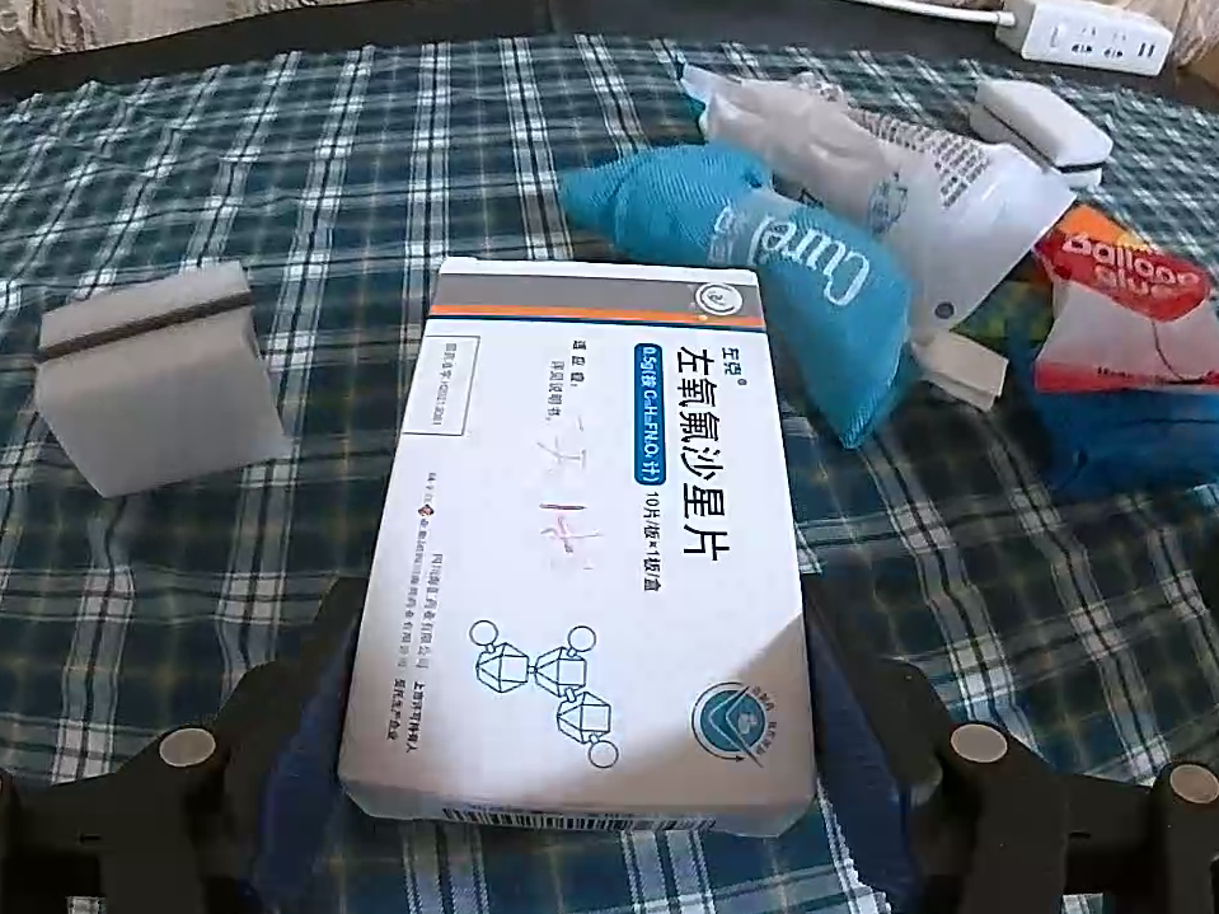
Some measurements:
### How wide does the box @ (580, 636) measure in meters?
~0.063 metres

